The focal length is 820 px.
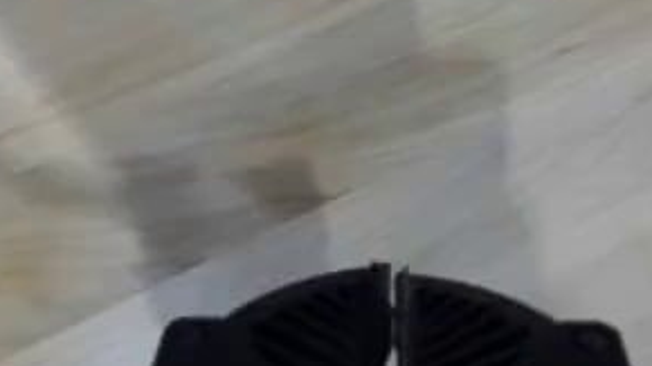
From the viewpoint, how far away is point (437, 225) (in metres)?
0.251

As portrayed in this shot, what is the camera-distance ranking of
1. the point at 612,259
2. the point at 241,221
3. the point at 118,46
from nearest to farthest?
1. the point at 118,46
2. the point at 241,221
3. the point at 612,259

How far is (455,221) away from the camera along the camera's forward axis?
0.251 metres

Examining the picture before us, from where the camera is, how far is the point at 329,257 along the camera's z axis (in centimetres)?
24.8

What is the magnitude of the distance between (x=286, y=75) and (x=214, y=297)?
0.070 m

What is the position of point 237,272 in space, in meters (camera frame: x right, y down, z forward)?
(-0.026, 0.027, 0.244)

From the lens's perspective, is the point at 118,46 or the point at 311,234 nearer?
the point at 118,46

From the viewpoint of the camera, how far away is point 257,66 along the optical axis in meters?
0.224

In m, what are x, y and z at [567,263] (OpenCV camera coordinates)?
(0.079, 0.027, 0.264)

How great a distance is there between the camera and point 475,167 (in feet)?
0.807

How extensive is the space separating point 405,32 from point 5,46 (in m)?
0.103

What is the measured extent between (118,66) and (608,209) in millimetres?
155

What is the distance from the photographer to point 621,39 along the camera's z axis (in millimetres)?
241

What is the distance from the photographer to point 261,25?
22.1cm

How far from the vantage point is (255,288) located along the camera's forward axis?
0.246 m

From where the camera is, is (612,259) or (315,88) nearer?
(315,88)

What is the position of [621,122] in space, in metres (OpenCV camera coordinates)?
(0.092, -0.019, 0.250)

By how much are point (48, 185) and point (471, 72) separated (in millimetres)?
120

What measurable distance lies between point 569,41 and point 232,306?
0.127 meters

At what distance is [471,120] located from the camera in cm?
24.1

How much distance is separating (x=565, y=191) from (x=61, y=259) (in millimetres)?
151

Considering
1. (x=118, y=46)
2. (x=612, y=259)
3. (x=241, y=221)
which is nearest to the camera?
(x=118, y=46)

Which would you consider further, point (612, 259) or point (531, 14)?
point (612, 259)
